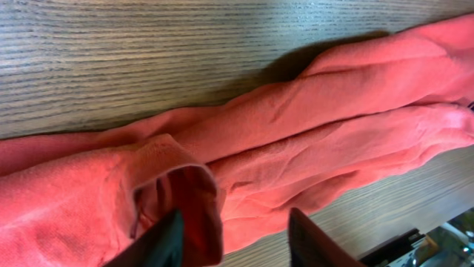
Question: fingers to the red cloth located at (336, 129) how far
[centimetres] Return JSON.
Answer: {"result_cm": 11.2}

